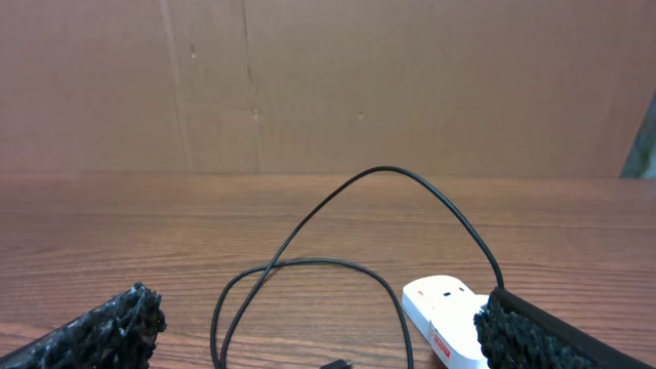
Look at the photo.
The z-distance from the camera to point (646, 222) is 46.3 centimetres.
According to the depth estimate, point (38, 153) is 68.4 centimetres from the camera.
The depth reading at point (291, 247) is 43.0 centimetres.
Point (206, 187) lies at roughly 60.1 centimetres from the camera.
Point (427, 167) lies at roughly 61.7 centimetres from the camera.
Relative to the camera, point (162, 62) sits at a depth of 58.7 centimetres.
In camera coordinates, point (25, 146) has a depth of 68.0 centimetres.
